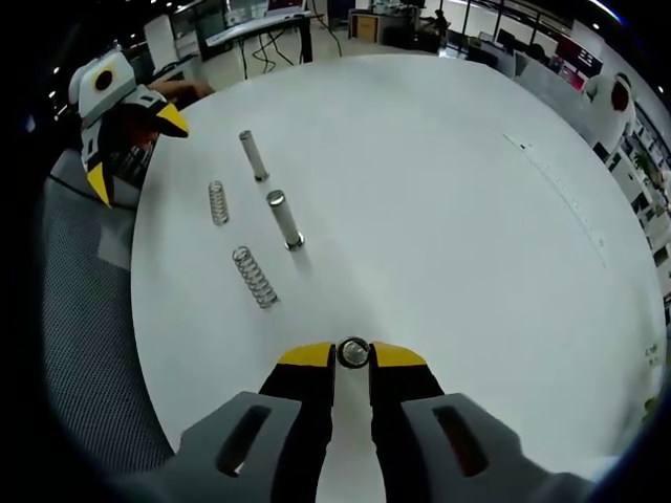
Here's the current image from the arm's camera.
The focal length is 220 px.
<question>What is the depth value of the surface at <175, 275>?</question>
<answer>about 6.6 inches</answer>
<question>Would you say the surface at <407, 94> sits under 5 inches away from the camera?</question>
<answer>no</answer>
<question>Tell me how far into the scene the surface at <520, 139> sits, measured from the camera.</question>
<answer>about 11.0 inches</answer>
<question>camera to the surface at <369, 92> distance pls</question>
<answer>about 12.6 inches</answer>
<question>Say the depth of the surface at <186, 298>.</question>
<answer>about 6.2 inches</answer>
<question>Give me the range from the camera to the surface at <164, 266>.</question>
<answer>about 6.7 inches</answer>
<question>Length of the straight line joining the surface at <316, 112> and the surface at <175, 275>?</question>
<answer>about 11.1 inches</answer>
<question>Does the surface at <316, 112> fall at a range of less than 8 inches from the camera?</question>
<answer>no</answer>
